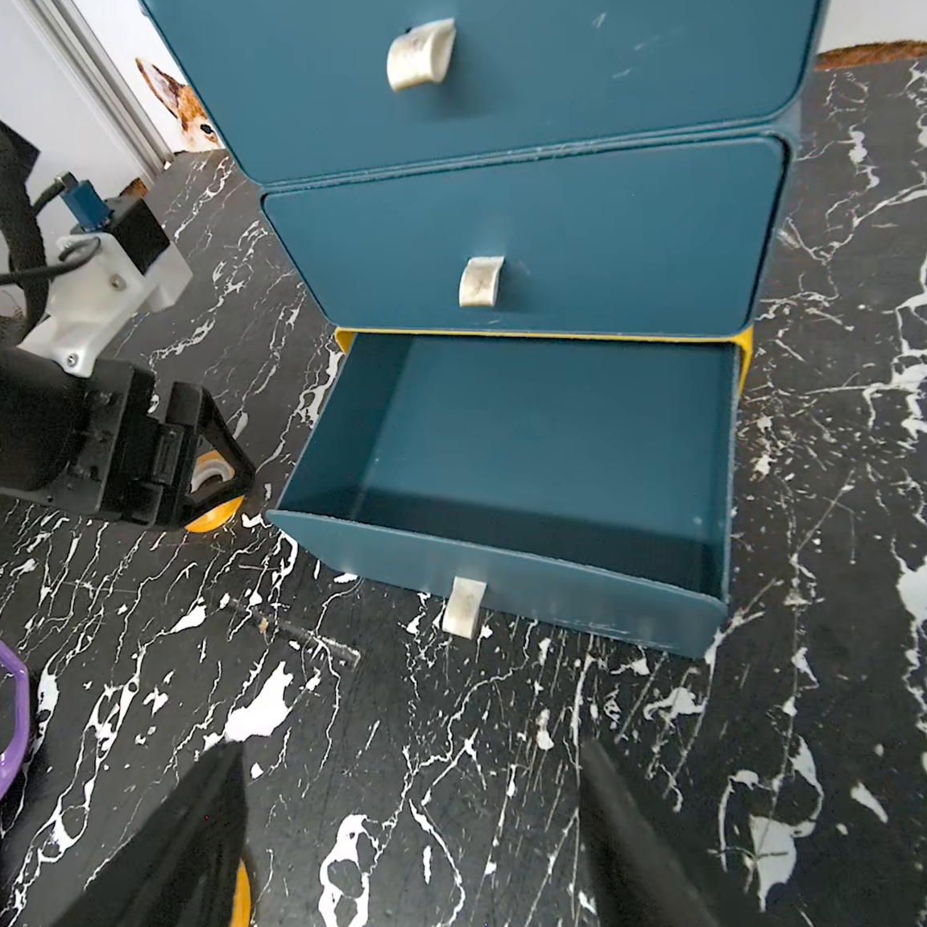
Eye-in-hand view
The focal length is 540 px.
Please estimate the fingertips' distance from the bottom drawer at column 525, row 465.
about 0.207 m
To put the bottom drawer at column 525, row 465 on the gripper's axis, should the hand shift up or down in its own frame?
down
